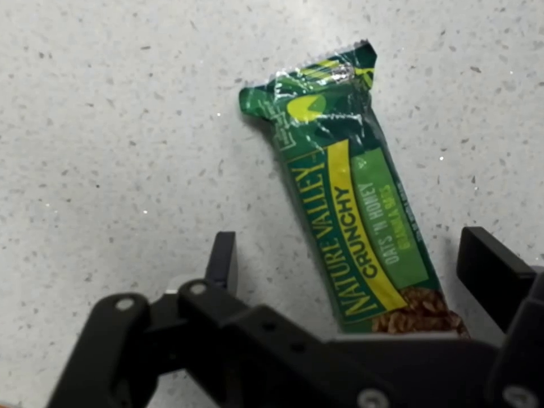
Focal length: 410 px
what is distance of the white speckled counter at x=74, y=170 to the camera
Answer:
17.5 centimetres.
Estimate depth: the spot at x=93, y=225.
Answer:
17.8 centimetres.
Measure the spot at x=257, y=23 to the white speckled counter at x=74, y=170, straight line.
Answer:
9.8 centimetres.
